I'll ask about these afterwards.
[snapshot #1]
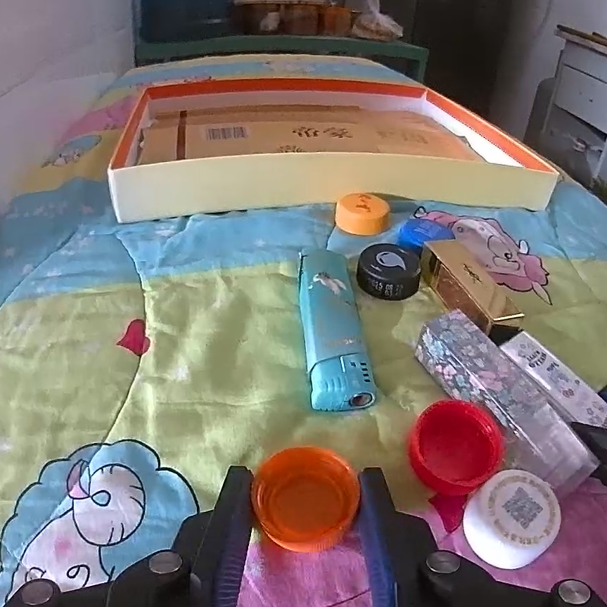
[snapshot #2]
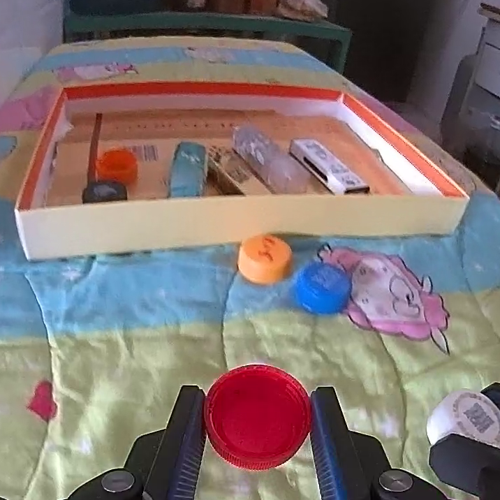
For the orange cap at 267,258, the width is 3.0cm.
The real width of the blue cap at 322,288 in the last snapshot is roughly 3.1cm.
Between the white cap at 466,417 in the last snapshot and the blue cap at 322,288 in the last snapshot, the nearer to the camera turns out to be the white cap.
